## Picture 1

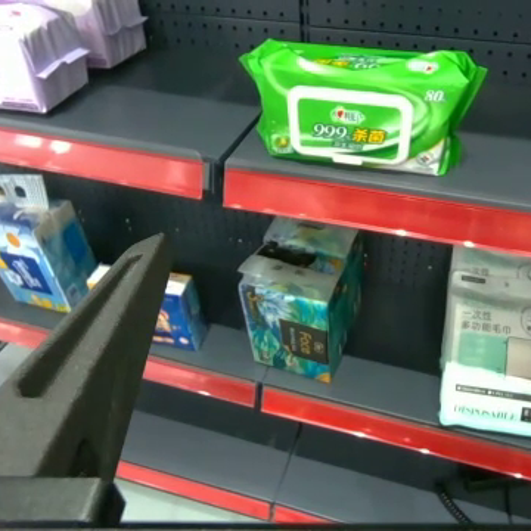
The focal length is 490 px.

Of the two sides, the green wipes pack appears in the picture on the right.
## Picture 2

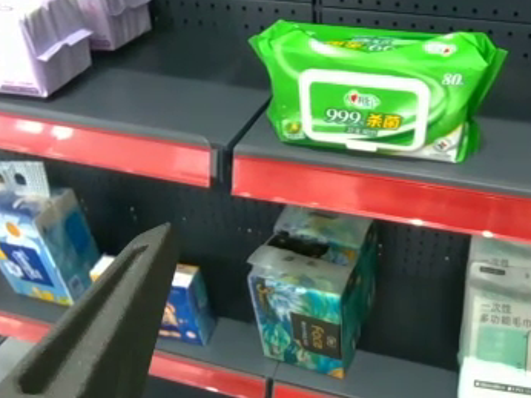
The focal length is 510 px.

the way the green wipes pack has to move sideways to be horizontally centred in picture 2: left.
